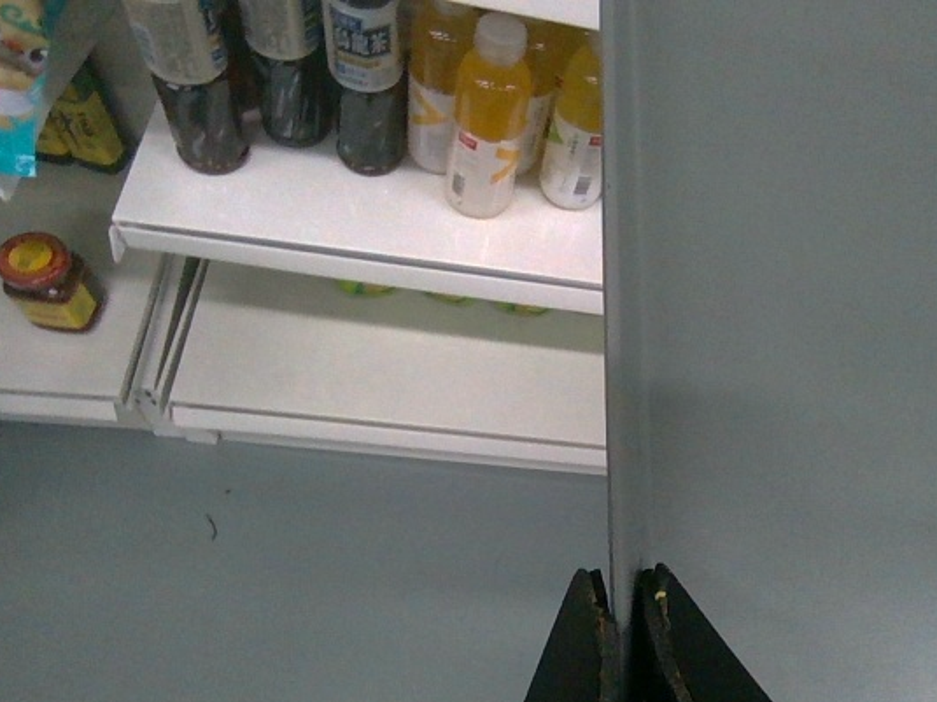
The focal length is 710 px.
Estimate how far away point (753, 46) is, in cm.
13.5
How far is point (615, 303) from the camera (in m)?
0.114
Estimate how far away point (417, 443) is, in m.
0.964
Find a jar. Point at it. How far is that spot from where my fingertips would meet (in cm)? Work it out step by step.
Where the fingertips would meet: pixel (615, 591), depth ≈ 10.0 cm
Jar: pixel (48, 279), depth ≈ 74.0 cm
Forward = object depth - fingertip depth = 74.0 - 10.0 = 64.0 cm
Right of the fingertips ≈ -53.9 cm
Down from the fingertips ≈ -18.3 cm
Total distance = √(forward² + right² + down²) = √(64.0² + (-53.9)² + (-18.3)²) = 85.7 cm
